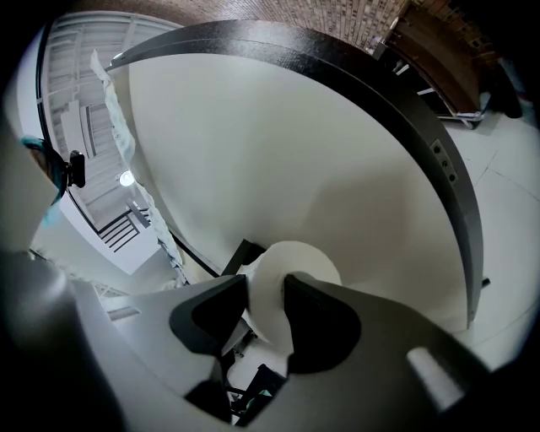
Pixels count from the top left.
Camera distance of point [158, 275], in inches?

84.5 inches or so.

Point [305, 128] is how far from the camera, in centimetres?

Around 7.3 centimetres.

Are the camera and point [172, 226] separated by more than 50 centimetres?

Yes

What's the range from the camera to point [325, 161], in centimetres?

Approximately 8.1 centimetres.

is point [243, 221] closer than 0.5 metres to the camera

Yes

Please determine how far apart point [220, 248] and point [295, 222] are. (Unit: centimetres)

They're about 30.1 centimetres apart.

